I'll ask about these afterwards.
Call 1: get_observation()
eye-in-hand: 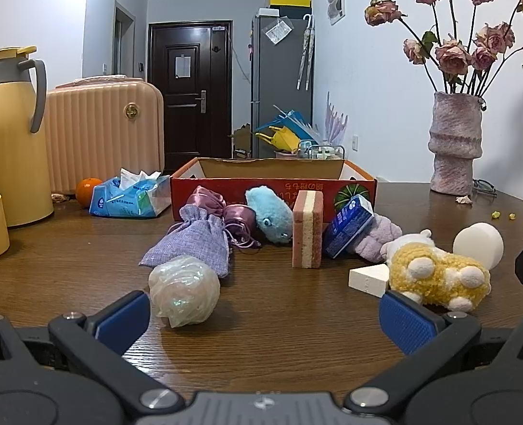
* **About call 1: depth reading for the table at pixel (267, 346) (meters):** 0.28
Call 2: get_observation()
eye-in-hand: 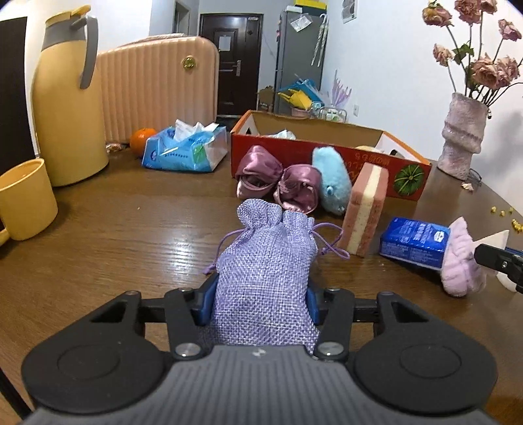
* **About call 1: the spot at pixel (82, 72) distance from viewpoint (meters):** 2.57
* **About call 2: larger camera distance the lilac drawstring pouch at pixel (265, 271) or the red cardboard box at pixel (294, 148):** red cardboard box
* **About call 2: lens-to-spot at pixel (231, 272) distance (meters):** 0.13
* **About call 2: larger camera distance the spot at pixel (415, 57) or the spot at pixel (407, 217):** spot at pixel (415, 57)
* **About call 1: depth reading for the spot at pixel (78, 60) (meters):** 2.51
